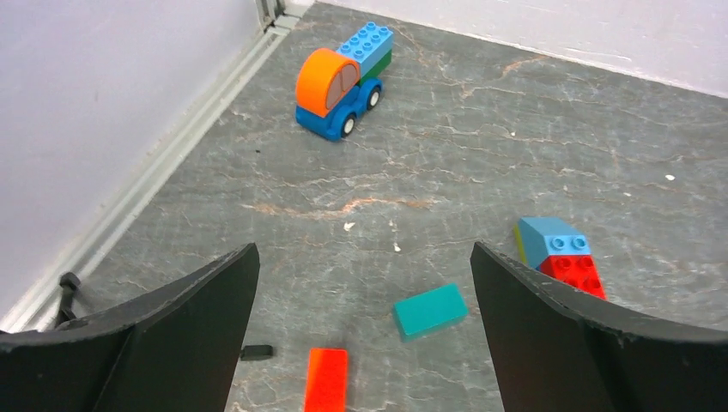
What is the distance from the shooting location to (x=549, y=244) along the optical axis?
0.274 m

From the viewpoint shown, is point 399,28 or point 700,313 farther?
point 399,28

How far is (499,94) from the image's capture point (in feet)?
1.406

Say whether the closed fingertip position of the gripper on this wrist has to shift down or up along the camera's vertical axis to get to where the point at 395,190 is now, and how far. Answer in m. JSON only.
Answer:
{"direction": "up", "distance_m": 0.034}

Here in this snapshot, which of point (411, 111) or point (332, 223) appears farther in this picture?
point (411, 111)

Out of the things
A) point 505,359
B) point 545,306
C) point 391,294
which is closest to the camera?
point 545,306

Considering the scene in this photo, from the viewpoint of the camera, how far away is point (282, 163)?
37.1 centimetres

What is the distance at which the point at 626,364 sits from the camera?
61mm

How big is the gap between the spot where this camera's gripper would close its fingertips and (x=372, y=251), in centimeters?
17.4

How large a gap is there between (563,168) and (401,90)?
0.637ft

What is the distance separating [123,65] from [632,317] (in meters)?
0.437

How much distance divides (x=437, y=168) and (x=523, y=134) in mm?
108

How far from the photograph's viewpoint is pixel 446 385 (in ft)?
0.877

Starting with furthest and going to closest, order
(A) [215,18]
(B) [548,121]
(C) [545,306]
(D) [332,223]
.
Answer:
1. (A) [215,18]
2. (B) [548,121]
3. (D) [332,223]
4. (C) [545,306]

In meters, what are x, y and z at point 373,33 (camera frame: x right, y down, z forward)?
(0.004, -0.184, 0.391)

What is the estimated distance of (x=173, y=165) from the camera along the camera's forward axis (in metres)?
0.368

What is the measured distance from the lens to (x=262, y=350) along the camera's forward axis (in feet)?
0.872

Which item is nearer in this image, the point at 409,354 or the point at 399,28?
the point at 409,354

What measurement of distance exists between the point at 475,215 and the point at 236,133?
257mm

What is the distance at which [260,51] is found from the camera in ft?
1.570

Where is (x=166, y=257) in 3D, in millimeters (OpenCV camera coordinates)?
(-174, 42, 316)

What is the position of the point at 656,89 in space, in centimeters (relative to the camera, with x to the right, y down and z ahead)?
(34.0, -14.0, 43.7)

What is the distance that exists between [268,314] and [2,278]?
22.8 centimetres

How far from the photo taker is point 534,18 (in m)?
0.443

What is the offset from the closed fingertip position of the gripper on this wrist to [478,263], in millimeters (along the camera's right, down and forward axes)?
(43, 3, -7)

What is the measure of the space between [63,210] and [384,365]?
0.326 m

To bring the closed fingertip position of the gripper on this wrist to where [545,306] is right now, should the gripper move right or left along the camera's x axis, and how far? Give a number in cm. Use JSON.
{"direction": "right", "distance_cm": 4.4}
